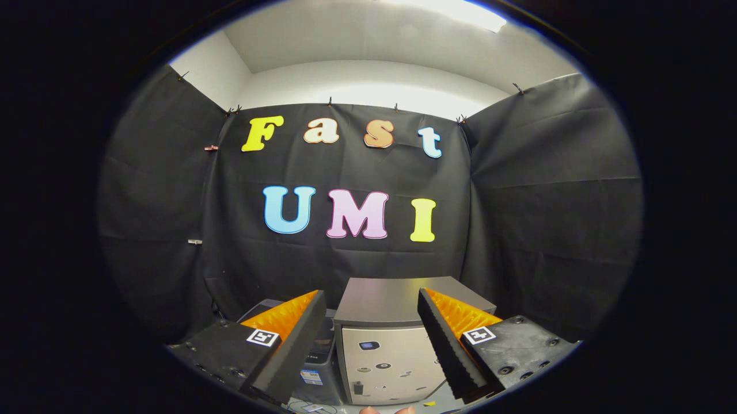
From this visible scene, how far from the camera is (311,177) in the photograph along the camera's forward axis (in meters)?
1.096

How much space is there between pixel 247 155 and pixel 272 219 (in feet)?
1.871

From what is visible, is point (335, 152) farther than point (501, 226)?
Yes

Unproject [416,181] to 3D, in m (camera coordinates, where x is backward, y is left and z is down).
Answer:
(-1.208, -0.277, -0.248)

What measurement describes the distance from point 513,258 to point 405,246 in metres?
0.660

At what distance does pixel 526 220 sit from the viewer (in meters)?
0.759

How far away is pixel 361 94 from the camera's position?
126.1 cm

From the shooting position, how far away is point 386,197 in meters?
1.157

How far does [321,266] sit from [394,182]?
0.743 m

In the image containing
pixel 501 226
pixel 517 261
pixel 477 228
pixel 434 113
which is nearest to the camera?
pixel 517 261

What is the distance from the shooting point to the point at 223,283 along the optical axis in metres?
0.891

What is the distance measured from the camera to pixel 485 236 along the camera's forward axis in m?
1.042

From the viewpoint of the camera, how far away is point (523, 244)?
753mm

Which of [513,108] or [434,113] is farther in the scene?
[434,113]

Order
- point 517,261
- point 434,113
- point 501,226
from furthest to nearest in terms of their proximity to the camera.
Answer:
point 434,113, point 501,226, point 517,261

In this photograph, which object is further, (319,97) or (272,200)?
(319,97)

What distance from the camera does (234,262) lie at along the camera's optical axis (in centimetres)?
93.5

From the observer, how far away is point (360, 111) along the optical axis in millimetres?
1224

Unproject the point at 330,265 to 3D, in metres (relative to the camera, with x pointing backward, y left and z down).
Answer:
(-1.042, 0.254, 0.338)

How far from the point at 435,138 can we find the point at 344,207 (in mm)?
909

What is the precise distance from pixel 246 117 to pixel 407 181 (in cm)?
142.4

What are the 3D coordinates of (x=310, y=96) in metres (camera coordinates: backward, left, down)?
(-1.204, 0.525, -1.127)

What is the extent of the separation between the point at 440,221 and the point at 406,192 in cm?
30.4
